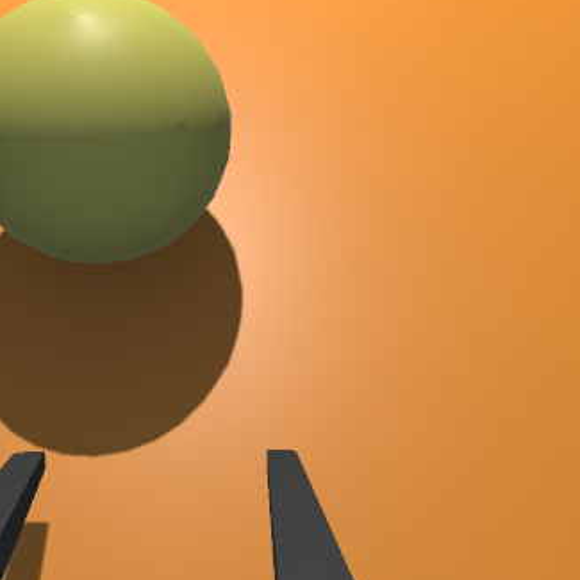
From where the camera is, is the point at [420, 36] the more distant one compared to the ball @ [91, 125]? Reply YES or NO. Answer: YES.
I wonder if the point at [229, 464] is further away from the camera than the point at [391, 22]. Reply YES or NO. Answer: NO.
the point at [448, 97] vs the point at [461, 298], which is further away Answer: It's the point at [448, 97].
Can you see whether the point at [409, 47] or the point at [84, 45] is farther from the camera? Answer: the point at [409, 47]
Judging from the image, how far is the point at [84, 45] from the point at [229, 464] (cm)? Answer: Approximately 9.5 centimeters.
